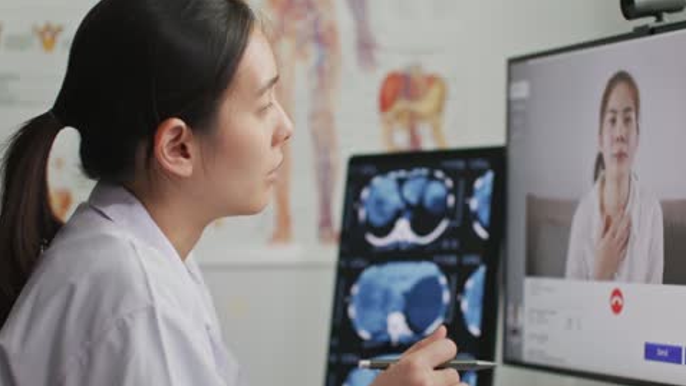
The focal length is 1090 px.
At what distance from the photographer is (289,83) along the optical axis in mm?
2114

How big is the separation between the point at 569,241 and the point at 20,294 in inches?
30.9

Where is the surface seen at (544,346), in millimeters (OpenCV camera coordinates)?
(291, 222, 1550)

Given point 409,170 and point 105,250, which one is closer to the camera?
point 105,250

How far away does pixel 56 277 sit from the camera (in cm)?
100

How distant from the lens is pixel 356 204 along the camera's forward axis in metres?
1.84

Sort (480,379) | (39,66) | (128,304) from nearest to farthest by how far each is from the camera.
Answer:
(128,304) < (480,379) < (39,66)

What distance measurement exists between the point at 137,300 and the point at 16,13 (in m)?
1.26

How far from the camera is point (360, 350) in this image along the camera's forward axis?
1764 millimetres

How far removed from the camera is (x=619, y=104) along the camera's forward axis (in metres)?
1.44

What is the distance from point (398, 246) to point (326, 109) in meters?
0.44

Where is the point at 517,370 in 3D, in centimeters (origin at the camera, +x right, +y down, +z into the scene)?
(35, 36, 217)

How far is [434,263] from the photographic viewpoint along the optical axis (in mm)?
1746

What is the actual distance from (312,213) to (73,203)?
45 centimetres

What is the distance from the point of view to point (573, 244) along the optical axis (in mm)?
1501

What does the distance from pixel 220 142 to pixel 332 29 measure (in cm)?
103

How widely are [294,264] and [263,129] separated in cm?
99

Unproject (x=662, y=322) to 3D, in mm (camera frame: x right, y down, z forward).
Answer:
(406, 164, 1360)

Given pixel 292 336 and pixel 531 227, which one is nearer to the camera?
pixel 531 227

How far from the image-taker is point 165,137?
1.10 m

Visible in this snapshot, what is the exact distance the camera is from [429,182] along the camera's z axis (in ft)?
5.83

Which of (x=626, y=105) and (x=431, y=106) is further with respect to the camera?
(x=431, y=106)

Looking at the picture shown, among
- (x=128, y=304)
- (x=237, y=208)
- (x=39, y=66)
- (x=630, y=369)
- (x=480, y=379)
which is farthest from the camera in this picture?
(x=39, y=66)
